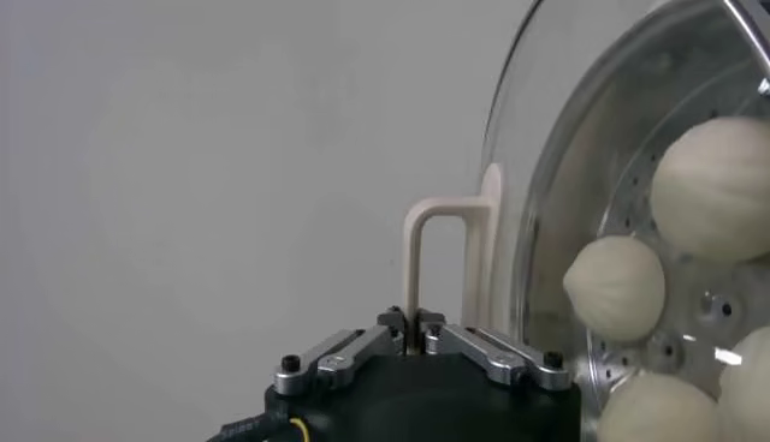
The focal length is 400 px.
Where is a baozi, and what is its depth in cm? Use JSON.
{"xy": [614, 287], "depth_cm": 27.4}
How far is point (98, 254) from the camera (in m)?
0.545
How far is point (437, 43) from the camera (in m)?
0.509
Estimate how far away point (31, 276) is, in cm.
54.3
